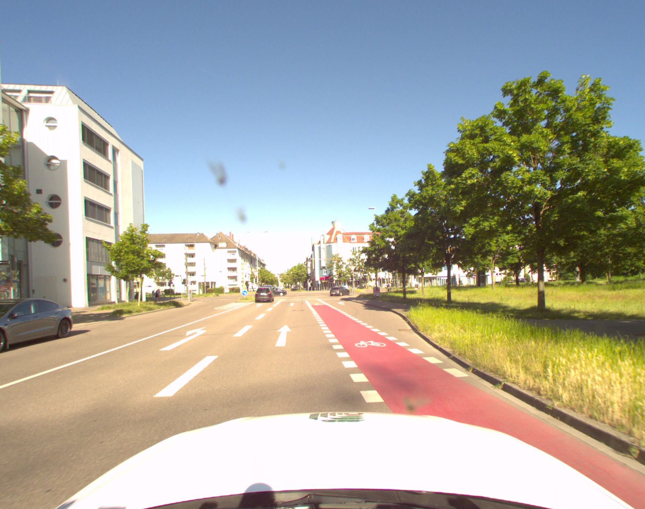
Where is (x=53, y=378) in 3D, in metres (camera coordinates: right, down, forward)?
(-4.83, 2.22, 5.96)

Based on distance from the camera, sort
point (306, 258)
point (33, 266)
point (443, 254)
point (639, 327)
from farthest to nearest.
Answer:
point (306, 258), point (33, 266), point (443, 254), point (639, 327)

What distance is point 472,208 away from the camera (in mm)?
13758

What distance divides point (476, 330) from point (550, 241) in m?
7.79

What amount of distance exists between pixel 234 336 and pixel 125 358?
3520mm

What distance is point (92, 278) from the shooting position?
3340cm

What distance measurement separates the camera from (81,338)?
11784mm

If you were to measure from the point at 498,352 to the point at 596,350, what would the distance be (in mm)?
1391

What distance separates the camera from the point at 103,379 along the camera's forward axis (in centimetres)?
576

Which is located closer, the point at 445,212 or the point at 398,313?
the point at 445,212

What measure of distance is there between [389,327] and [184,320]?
10.8m

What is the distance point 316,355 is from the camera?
7596 mm

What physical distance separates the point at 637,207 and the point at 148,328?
19.1 meters

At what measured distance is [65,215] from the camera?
31613 millimetres

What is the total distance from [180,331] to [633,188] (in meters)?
16.2

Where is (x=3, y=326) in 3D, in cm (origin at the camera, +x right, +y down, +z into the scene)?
(-870, 197, 922)

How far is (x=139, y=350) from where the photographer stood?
8597mm

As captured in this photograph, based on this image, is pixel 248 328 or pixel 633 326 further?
pixel 248 328

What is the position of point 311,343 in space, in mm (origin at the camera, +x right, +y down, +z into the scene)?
(-287, 2493, 9169)

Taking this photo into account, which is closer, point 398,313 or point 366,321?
point 366,321

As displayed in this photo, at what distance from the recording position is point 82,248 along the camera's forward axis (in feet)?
104

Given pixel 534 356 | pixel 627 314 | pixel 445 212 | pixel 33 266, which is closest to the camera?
pixel 534 356

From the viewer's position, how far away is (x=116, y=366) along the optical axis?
6867 millimetres
